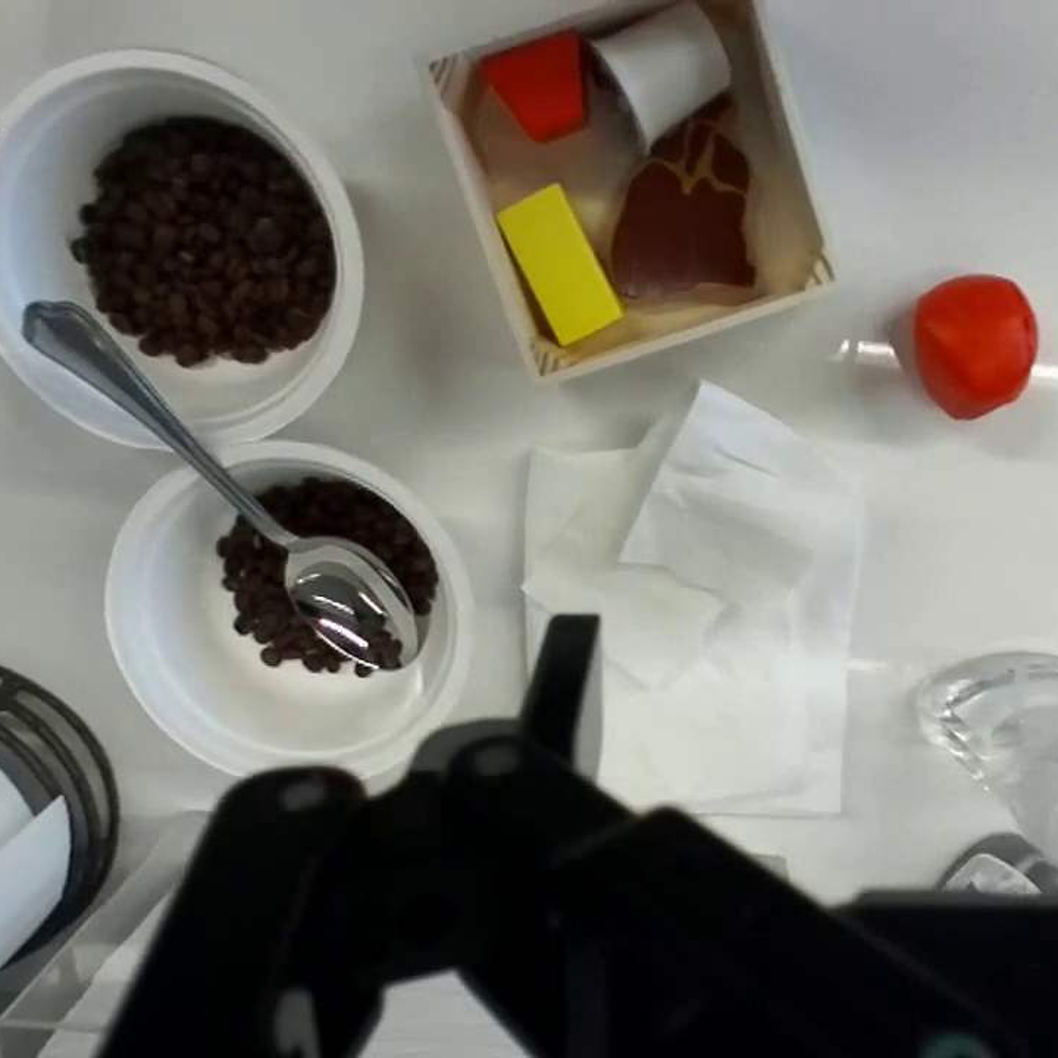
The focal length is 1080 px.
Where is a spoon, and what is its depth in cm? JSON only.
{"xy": [203, 460], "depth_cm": 43.5}
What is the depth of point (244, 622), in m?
0.503
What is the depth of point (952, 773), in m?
0.537
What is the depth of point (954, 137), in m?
0.468
